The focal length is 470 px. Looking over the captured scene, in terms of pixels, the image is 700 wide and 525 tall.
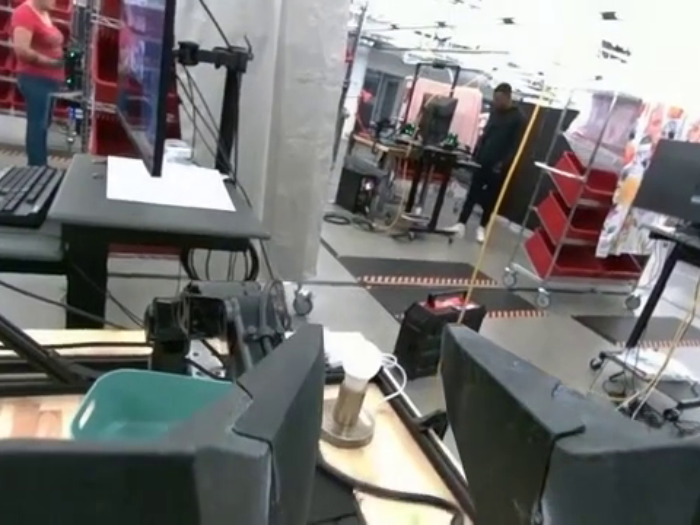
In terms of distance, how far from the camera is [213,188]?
49.57 inches

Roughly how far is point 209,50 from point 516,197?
3929 mm

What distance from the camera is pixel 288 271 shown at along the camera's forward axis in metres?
2.73

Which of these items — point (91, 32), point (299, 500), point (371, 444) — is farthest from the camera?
point (91, 32)

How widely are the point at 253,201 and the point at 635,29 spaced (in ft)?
12.38

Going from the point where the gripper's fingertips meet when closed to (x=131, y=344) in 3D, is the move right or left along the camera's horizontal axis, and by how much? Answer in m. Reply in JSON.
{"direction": "left", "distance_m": 0.378}

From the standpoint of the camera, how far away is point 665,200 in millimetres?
2843

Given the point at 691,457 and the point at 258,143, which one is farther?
the point at 258,143

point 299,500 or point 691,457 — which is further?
point 299,500

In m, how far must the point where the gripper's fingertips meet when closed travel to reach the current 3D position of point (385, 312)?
3.12

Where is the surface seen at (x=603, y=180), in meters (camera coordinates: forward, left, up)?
(3.858, -2.031, 0.662)

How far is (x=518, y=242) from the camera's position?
4.41 meters

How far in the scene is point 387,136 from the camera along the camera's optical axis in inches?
211.73

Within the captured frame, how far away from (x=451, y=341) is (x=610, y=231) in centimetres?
438.1

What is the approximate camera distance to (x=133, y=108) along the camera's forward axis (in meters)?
1.12

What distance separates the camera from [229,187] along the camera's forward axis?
1309 mm

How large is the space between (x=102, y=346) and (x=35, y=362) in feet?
0.47

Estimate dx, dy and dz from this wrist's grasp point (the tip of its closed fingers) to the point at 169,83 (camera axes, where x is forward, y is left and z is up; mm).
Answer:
(775, 348, 357)

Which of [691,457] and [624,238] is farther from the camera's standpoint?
[624,238]

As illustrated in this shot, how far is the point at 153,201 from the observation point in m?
1.09

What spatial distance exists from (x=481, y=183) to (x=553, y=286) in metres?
1.39

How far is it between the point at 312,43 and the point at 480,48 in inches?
133.83

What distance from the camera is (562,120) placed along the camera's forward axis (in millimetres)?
4029

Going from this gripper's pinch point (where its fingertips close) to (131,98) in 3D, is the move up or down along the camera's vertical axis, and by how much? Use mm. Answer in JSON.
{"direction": "up", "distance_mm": 423}

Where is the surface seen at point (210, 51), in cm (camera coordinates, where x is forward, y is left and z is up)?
(121.1, 36.0, 54.3)

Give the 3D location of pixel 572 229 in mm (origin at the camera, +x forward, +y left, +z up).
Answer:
(3963, -1834, 270)

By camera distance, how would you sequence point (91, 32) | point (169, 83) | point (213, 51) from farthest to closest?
point (91, 32) > point (213, 51) > point (169, 83)
